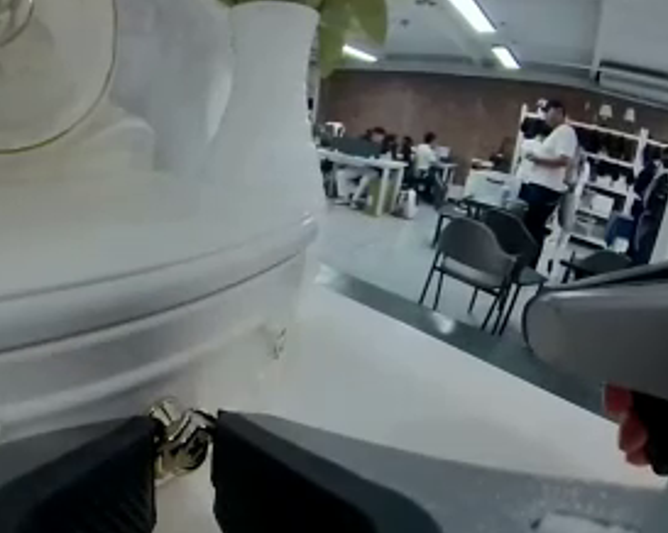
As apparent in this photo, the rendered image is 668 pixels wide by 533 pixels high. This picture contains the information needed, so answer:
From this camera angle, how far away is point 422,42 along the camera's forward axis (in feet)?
14.347

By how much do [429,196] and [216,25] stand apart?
5206mm

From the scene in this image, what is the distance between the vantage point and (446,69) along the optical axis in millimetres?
4735

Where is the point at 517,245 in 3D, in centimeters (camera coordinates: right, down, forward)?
(124.9, -12.1, 261.8)

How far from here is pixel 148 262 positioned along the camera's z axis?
0.088 m

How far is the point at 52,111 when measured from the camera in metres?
0.139

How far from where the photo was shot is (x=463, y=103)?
4835 millimetres

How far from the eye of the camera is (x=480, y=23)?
144.52 inches

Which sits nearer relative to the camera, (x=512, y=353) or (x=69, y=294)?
(x=69, y=294)

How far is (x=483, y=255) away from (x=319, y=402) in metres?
2.338

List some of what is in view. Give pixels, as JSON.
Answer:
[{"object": "small metal knob", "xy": [179, 441]}]

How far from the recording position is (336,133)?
5.050 metres

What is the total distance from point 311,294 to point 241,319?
0.176 meters

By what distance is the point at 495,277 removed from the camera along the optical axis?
2.395 m

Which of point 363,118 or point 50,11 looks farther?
point 363,118

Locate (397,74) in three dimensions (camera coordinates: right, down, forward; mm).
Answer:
(975, -2506, 4817)

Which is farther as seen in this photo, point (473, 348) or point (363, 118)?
point (363, 118)

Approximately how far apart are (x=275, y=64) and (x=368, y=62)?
17.243 ft
